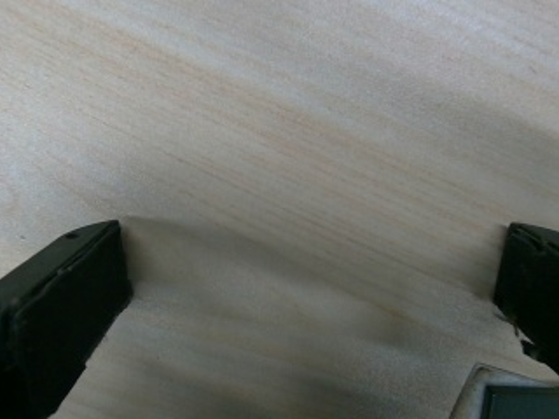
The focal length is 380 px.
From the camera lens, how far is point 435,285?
9.8 centimetres

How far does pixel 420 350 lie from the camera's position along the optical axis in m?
0.10

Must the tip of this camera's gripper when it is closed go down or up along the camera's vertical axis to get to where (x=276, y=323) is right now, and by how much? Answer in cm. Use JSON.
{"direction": "down", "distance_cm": 2.4}

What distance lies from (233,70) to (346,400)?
92 mm

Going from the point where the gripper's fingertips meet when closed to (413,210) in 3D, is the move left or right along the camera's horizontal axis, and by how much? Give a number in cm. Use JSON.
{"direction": "right", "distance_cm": 2.5}

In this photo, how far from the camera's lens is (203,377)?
0.10 meters

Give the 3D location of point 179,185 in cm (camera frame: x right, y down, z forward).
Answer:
(-2.4, -0.6, 9.2)

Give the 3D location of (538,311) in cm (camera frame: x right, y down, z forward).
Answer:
(5.1, 2.0, 7.5)

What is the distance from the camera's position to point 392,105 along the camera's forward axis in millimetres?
88

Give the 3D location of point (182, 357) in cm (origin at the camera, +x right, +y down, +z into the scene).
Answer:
(-2.6, 4.0, 10.2)

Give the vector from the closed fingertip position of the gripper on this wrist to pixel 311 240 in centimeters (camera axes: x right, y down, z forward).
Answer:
(0.0, 0.1, -1.7)

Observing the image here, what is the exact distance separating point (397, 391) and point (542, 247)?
0.06 m

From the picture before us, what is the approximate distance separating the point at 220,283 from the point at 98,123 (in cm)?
4.9

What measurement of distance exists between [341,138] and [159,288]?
0.194ft

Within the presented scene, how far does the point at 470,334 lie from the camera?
0.10 m

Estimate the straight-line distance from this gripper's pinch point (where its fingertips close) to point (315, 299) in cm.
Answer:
2.2

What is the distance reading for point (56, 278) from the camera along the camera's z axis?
62 mm

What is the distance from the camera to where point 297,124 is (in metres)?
0.09

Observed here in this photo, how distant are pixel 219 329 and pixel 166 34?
73mm

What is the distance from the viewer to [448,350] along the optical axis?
0.10 m

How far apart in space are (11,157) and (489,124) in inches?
4.50

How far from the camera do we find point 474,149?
0.09 metres
